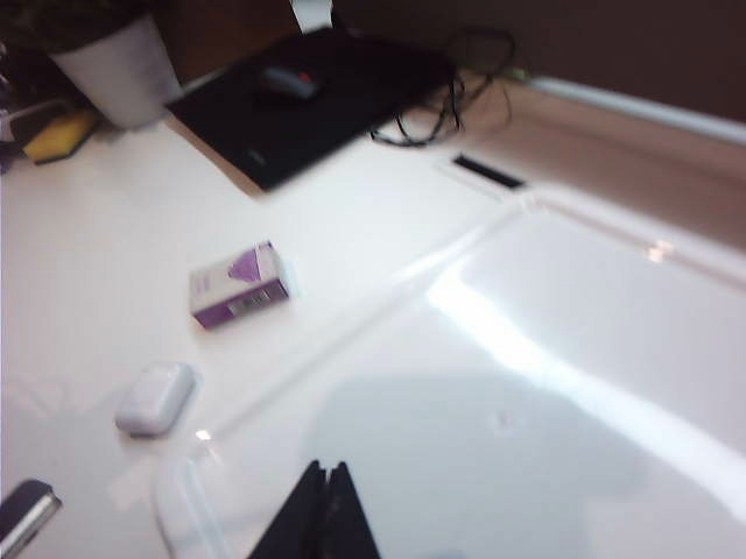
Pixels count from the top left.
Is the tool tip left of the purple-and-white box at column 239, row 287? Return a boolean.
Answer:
false
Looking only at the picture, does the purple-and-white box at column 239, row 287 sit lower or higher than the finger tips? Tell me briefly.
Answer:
The purple-and-white box at column 239, row 287 is higher in the picture.
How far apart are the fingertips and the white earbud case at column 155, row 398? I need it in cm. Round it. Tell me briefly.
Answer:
32 centimetres, roughly.
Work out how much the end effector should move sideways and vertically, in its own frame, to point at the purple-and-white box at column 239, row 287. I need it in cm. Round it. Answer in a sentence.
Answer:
Move the gripper 11 centimetres to the left and 15 centimetres down.
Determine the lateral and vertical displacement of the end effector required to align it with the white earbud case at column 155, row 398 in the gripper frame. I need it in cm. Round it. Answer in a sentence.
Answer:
In the end effector's frame, pointing the fingers straight at the white earbud case at column 155, row 398 calls for a shift of 15 centimetres to the left and 18 centimetres down.
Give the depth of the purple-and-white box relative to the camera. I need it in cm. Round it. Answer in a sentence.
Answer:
It's 42 centimetres away.
